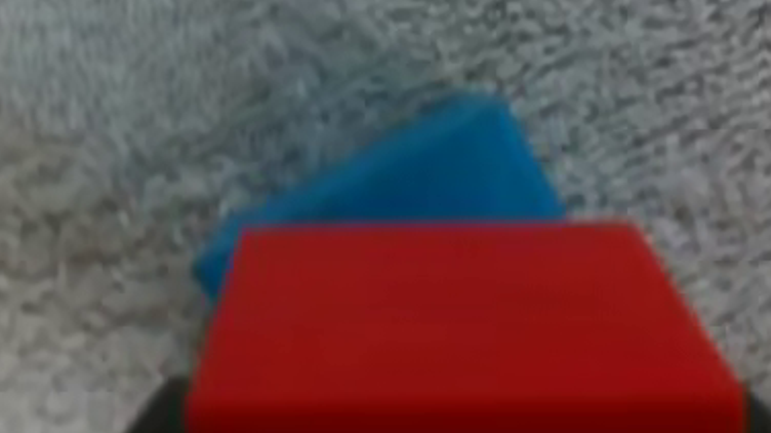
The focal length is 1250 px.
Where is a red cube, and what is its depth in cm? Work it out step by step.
Pixel: (431, 405)
Edge pixels: (189, 406), (745, 406)
Size in pixels = 745 − 189 = 556 px
True size ≈ 3.8 cm
Depth = focal length × true size / size in pixels = 1250 × 3.8 / 556 = 8.5 cm
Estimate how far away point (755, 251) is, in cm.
15.6
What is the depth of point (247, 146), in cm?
15.2
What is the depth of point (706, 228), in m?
0.15
